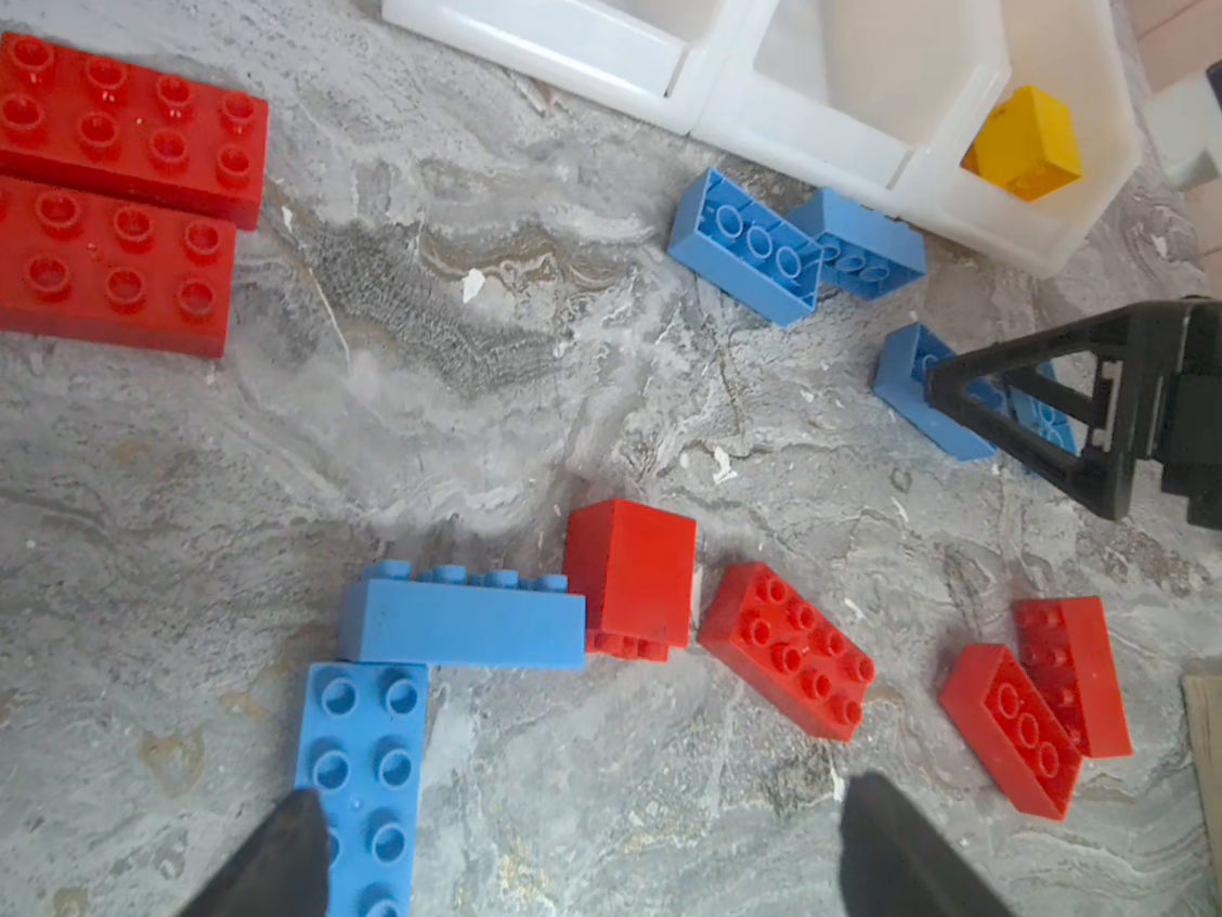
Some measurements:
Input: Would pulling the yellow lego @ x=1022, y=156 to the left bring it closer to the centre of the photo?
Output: Yes.
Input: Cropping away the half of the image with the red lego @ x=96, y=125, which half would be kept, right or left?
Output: Right.
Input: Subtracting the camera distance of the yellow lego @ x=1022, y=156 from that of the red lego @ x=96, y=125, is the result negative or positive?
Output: Negative.
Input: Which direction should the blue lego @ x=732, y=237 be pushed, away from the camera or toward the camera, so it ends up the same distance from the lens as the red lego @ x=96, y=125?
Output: Toward the camera.
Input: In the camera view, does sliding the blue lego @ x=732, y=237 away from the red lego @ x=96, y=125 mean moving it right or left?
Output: Right.
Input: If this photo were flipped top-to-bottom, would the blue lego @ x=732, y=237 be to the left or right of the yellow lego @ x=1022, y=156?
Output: Left.
